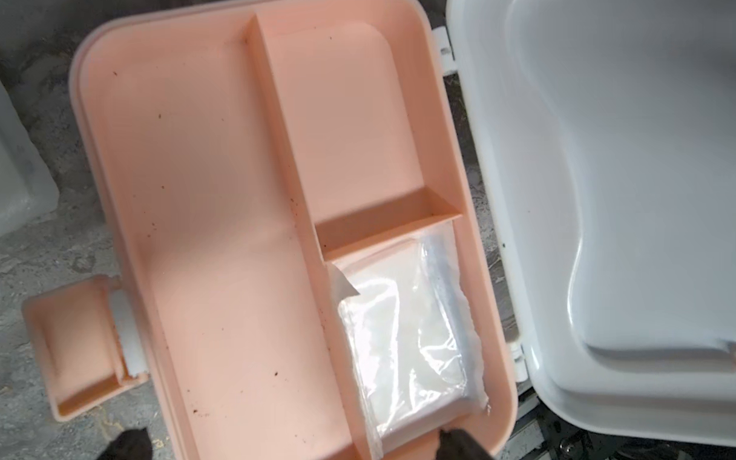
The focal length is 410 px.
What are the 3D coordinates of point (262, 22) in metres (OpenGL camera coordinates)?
(-0.046, 0.083, -0.169)

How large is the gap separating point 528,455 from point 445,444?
339 millimetres

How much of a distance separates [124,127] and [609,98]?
0.208m

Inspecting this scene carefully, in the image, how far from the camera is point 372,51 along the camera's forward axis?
20.3 centimetres

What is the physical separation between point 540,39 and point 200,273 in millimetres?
181

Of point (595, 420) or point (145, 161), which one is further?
point (595, 420)

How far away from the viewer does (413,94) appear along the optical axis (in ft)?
0.671

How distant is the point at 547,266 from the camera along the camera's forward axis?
0.212 meters

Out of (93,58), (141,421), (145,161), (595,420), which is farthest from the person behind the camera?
(141,421)

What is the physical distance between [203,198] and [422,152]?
0.108 m

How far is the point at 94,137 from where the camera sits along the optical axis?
14.4cm

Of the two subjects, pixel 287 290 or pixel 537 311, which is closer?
pixel 287 290

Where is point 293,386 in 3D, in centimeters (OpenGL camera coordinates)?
(-3.7, -7.0, -19.0)

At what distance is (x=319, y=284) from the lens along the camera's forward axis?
18.6 cm

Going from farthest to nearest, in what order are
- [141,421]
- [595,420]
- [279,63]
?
[141,421]
[595,420]
[279,63]

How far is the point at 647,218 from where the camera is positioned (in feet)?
0.647

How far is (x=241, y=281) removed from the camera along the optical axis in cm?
18.0

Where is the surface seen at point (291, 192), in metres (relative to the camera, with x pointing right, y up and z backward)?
(-0.036, 0.016, -0.184)

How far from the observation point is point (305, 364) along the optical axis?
0.192m

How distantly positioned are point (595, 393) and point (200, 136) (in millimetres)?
217

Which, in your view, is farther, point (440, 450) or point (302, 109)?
point (302, 109)

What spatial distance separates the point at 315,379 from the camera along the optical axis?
7.67 inches

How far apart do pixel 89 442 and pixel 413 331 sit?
222mm
